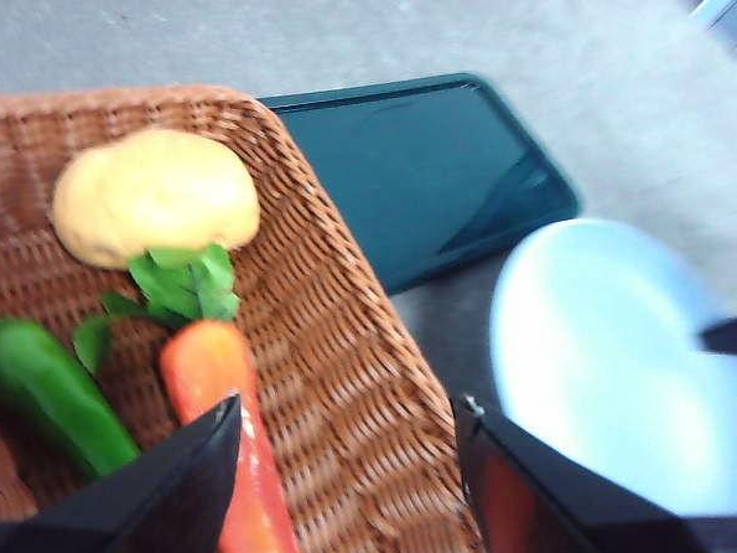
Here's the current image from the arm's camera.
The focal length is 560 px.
Prompt: If y counts upward from the bottom of the image, does min(y of the green pepper at (20, 362), y of the yellow potato) equal the y of the green pepper at (20, 362)?
Response: yes

Prompt: If the yellow potato got shoved away from the green pepper at (20, 362), would it move to the right from the camera's view?
Response: yes

Prompt: Of the green pepper at (20, 362) and the yellow potato, how many sit further left in the photo than the yellow potato: one or none?
Response: one

